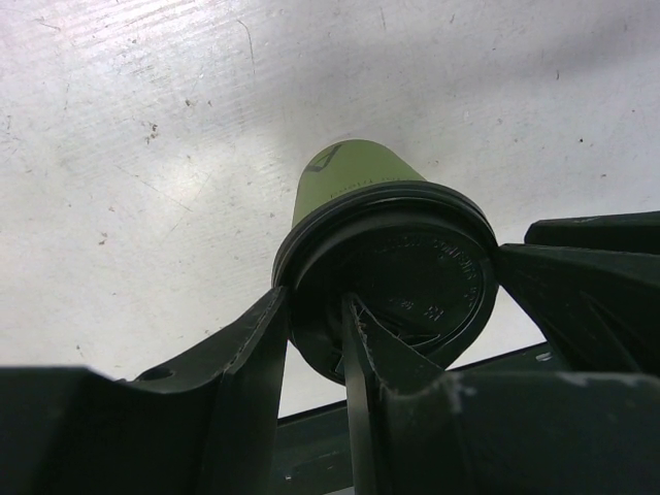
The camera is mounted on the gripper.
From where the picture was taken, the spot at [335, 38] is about 21cm away.
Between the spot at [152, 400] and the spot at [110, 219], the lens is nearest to the spot at [152, 400].
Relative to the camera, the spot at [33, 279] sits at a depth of 26cm.
